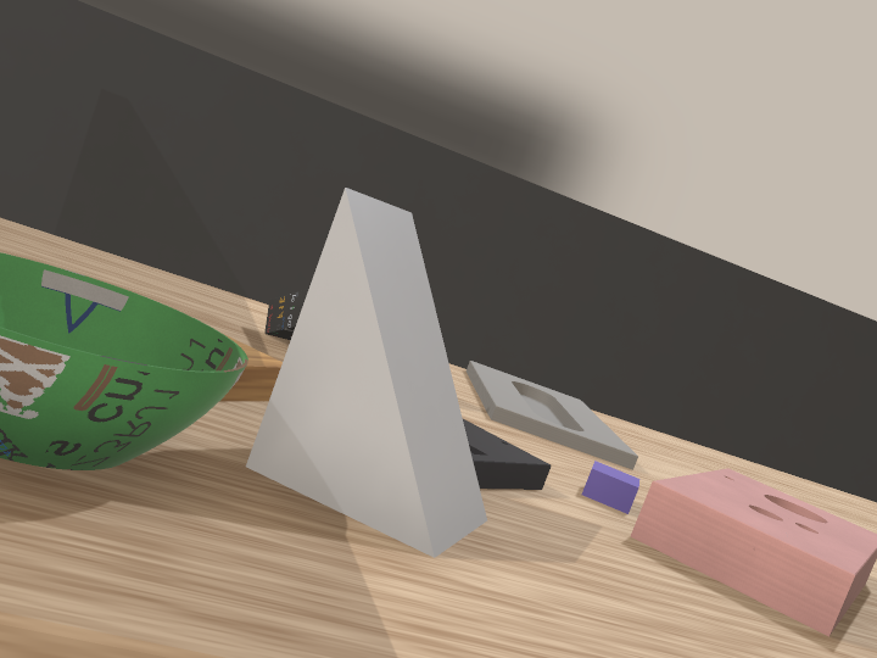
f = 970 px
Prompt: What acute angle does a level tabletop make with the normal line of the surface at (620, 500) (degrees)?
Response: 0 degrees

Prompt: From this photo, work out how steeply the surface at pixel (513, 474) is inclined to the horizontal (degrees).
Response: 90 degrees

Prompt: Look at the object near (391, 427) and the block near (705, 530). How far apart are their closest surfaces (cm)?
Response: 11.2 cm

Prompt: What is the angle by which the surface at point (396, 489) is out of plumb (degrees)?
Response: 0 degrees

